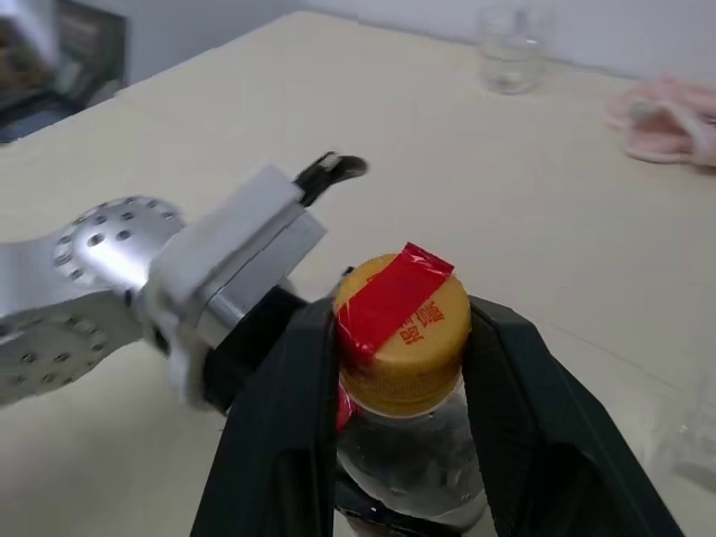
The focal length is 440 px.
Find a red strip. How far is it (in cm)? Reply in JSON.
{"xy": [391, 297], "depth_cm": 8.6}
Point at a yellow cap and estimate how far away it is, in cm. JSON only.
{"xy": [405, 336], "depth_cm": 8.7}
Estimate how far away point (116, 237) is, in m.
0.197
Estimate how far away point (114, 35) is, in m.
0.833
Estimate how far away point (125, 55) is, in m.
0.829
